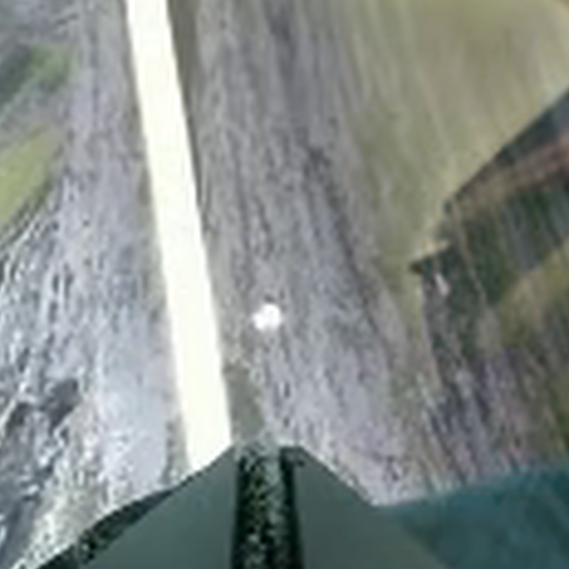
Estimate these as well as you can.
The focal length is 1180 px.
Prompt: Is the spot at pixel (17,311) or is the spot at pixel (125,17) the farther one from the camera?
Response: The spot at pixel (125,17)

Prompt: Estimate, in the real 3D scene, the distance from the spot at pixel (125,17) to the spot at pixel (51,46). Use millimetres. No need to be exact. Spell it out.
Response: Sixty millimetres

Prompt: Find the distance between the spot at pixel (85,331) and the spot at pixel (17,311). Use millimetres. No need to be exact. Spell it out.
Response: Thirty-two millimetres

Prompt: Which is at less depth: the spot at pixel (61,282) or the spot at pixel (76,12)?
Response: The spot at pixel (61,282)

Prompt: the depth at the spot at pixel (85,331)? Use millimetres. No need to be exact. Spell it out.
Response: Four hundred forty-two millimetres

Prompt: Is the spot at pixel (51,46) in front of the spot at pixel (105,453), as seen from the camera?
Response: No

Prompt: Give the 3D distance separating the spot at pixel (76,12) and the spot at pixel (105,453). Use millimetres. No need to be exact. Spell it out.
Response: Two hundred two millimetres

